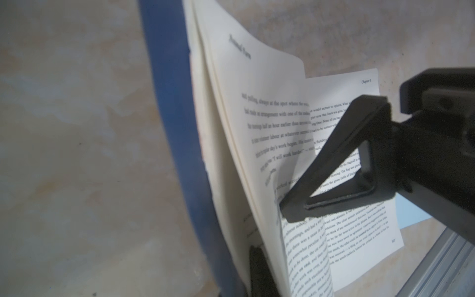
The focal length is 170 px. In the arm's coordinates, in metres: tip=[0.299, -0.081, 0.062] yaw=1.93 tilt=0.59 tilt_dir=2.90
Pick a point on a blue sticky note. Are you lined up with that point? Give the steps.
Blue sticky note: pixel (409, 214)
Where the gripper would land: (239, 244)
Gap right in the image ≈ 0.266 m
Gap up in the image ≈ -0.033 m (measured parallel to the ground, though from here the point appears above the landing spot)
Image right, in the arm's axes = (cos(yaw), sin(yaw)) = (cos(1.93), sin(1.93)) = (-0.352, 0.936)
Image up, in the arm's axes = (-sin(yaw), cos(yaw)) = (-0.936, -0.352)
Move = gap right · image right + gap up · image up = 0.266 · (-0.352, 0.936) + (-0.033) · (-0.936, -0.352) = (-0.063, 0.261) m
Goal = tip + move = (0.299, -0.081) + (-0.063, 0.261) = (0.236, 0.180) m
Length of the move = √((-0.063)² + 0.261²) = 0.268 m
Lined up (within 0.02 m)? 0.268 ≥ 0.02, so no
